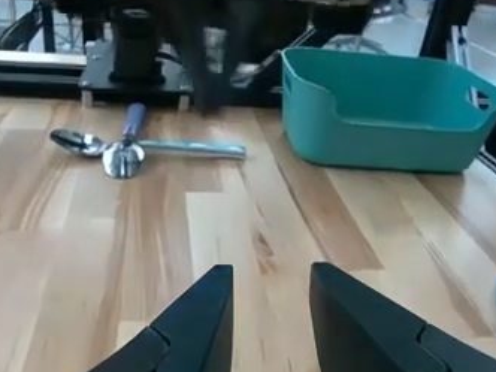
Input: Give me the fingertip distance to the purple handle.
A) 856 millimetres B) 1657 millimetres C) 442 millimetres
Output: C) 442 millimetres
